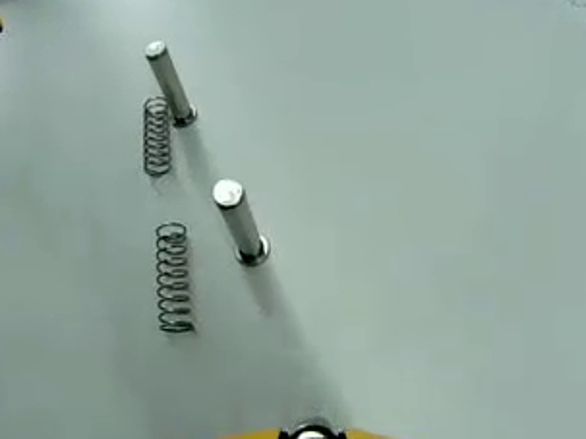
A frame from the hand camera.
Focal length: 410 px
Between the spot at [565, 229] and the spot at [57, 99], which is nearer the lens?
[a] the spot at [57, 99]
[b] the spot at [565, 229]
[b] the spot at [565, 229]
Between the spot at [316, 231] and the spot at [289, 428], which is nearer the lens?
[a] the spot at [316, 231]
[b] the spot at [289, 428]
[b] the spot at [289, 428]
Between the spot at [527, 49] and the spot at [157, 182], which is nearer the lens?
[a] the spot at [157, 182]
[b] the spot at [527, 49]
[a] the spot at [157, 182]
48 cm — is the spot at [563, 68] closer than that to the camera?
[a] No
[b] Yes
[b] Yes
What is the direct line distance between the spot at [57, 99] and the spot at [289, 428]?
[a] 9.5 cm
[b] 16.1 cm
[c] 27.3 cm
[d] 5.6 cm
[c] 27.3 cm
